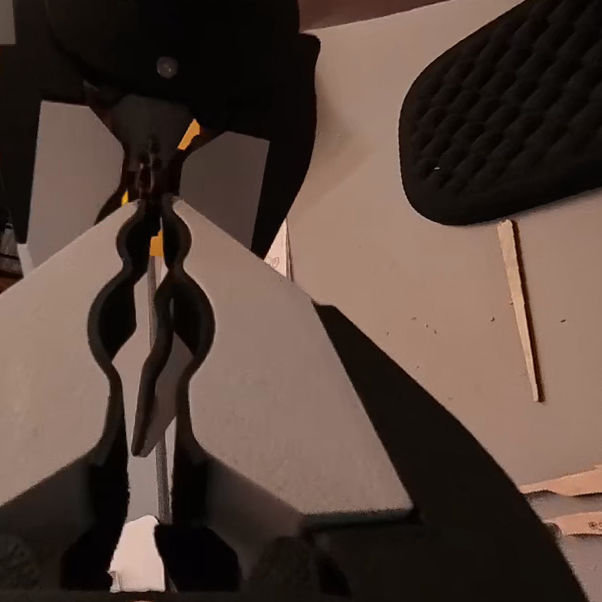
The camera sees the surface at 531,460 at a depth of 33.5 cm.
The direct distance between the surface at 531,460 and the surface at 585,125 works out to 17.5 cm.
Measured from the camera, the closer of the surface at 75,390 and the surface at 585,125 is the surface at 75,390.
In camera coordinates, the surface at 66,203 has a depth of 14.1 cm.
The surface at 596,424 has a depth from the camera of 31.8 cm.
